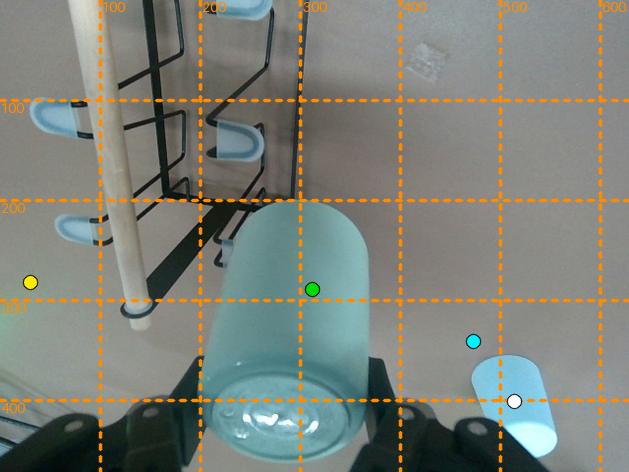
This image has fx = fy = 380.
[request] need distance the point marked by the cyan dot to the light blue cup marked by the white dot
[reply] Roughly 71 mm in a straight line.
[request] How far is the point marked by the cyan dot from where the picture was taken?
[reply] Roughly 432 mm from the viewpoint.
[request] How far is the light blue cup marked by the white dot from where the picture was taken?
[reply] About 393 mm from the camera.
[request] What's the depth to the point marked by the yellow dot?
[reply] 486 mm from the camera.
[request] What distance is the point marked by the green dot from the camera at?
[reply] Looks like 130 mm.
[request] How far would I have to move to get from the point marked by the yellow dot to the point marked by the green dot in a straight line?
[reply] Roughly 514 mm in a straight line.
